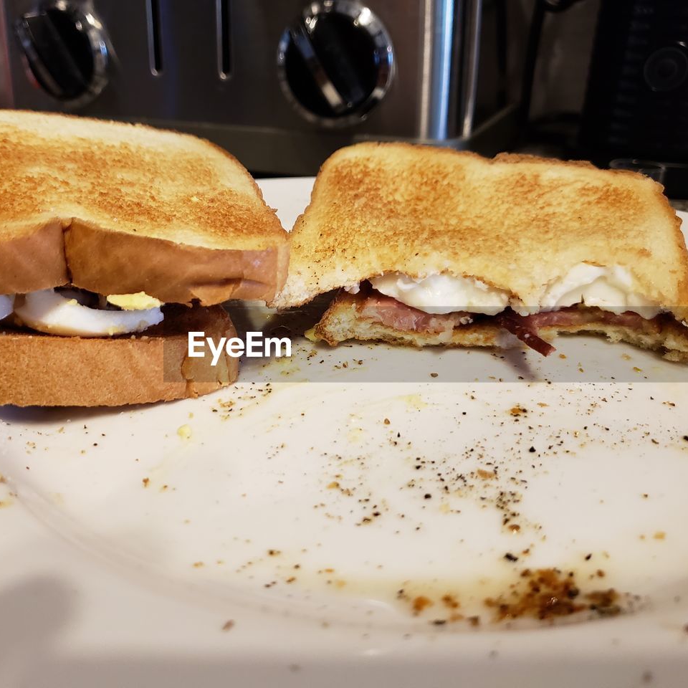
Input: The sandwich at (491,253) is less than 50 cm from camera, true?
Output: Yep
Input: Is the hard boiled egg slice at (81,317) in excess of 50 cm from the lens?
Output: Nope
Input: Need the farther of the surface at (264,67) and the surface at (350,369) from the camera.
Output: The surface at (264,67)
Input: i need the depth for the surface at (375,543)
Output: 19.3 cm
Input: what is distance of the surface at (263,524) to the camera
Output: 19.9 cm
